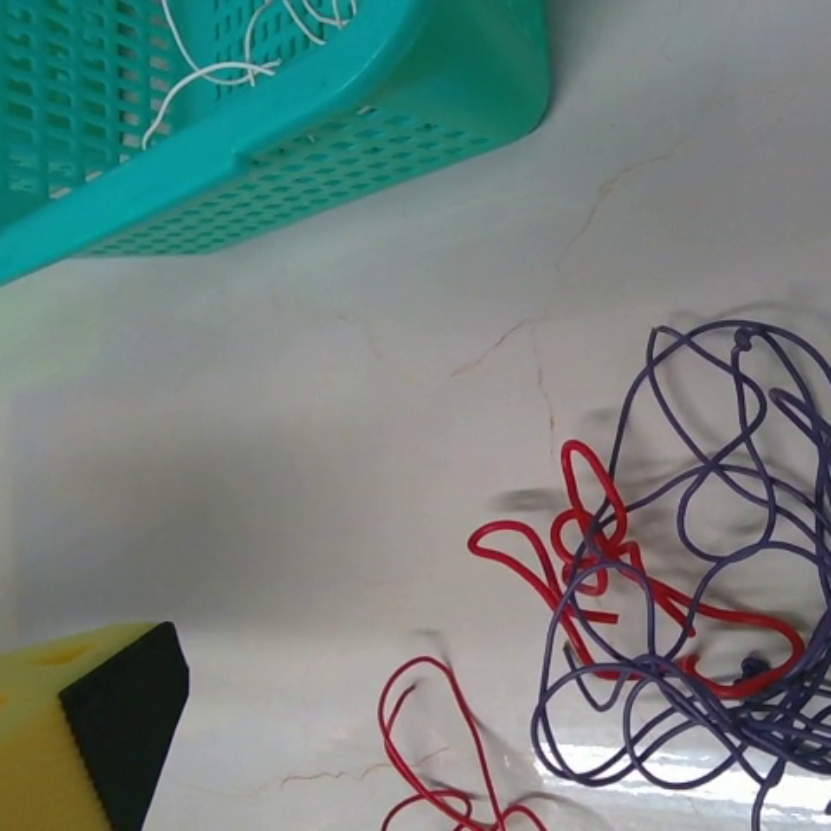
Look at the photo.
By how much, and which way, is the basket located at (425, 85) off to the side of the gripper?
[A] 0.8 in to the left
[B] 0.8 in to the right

[A]

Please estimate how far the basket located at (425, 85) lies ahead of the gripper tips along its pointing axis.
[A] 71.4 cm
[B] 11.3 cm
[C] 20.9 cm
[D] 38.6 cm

[B]

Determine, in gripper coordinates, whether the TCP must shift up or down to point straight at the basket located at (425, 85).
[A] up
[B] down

[A]

